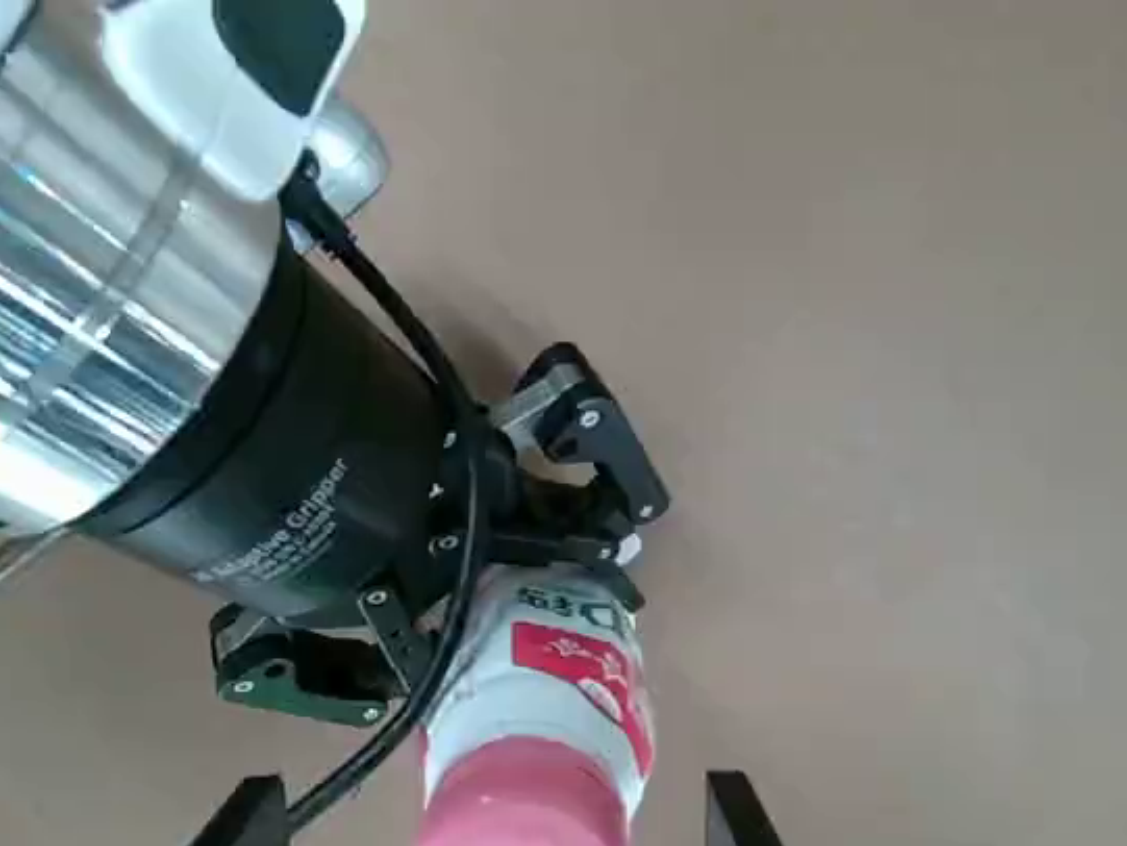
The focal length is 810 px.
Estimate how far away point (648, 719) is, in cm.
20.3
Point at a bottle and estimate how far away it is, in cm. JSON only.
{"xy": [540, 738], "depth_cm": 16.0}
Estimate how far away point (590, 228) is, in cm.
31.9
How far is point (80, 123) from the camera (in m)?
0.114
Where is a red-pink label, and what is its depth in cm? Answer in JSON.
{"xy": [582, 661], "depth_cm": 18.9}
